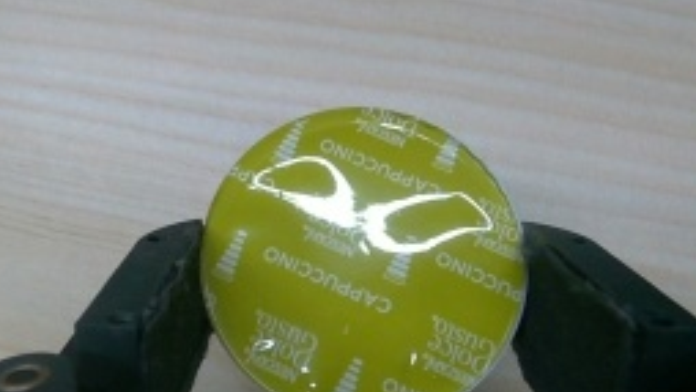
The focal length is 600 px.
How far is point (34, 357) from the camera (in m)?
0.067
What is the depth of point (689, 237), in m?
0.144
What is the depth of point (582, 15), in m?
0.166
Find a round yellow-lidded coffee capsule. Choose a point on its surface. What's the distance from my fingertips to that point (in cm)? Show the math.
Where the fingertips would meet: pixel (353, 259), depth ~ 11.2 cm
Round yellow-lidded coffee capsule: pixel (363, 267), depth ~ 8.8 cm
Forward = object depth - fingertip depth = 8.8 - 11.2 = -2.4 cm
Right of the fingertips ~ 0.0 cm
Down from the fingertips ~ 0.0 cm
Straight-line distance = sqrt(forward**2 + right**2 + down**2) = sqrt((-2.4)**2 + 0.0**2 + 0.0**2) = 2.4 cm
